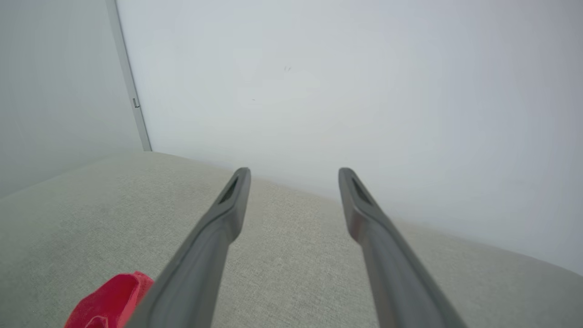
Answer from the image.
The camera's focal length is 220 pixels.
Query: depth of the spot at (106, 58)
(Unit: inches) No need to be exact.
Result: 30 inches
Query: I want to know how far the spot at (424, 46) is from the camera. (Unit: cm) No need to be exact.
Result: 43 centimeters
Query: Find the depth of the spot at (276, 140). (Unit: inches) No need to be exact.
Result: 26 inches
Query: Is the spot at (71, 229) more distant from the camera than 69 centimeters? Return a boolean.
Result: false
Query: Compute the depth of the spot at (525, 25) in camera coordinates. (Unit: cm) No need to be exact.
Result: 36 centimeters
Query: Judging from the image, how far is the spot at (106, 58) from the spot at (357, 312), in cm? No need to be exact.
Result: 104 centimeters
